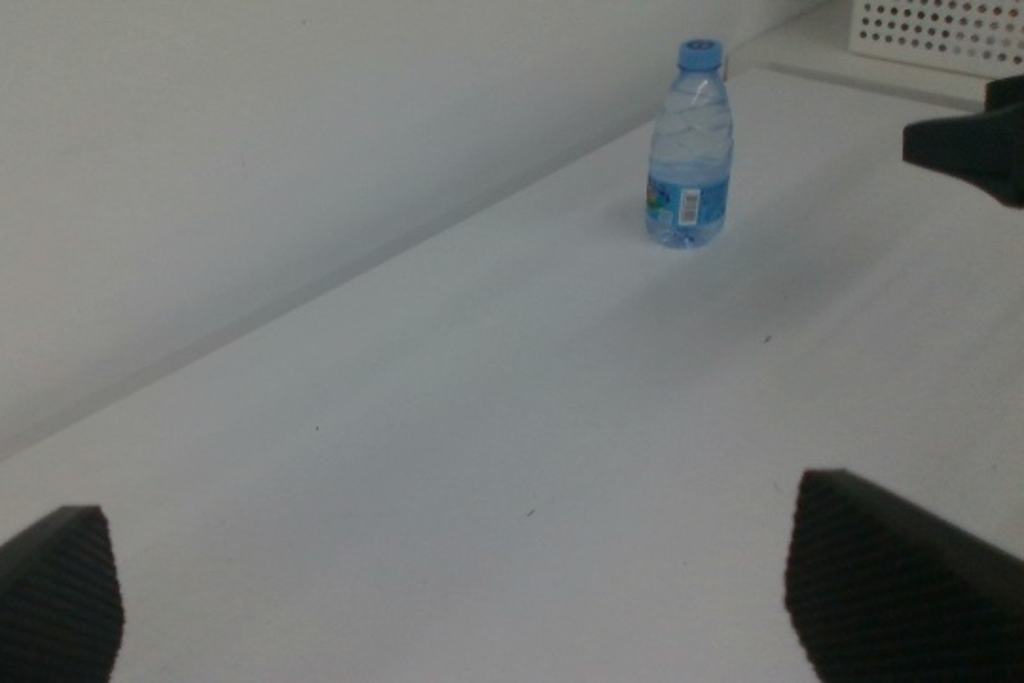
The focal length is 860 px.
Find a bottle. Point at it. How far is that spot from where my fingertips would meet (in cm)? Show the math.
Where the fingertips would meet: at (453, 552), depth: about 11.9 cm
Bottle: at (693, 131), depth: about 68.5 cm
Forward = object depth - fingertip depth = 68.5 - 11.9 = 56.6 cm
Right of the fingertips: about 20.8 cm
Down from the fingertips: about -19.9 cm
Distance = sqrt(forward^2 + right^2 + down^2) = sqrt(56.6^2 + 20.8^2 + (-19.9)^2) = 63.5 cm
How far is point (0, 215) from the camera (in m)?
0.588
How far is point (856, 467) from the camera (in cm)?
52.2
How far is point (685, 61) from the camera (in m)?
0.671
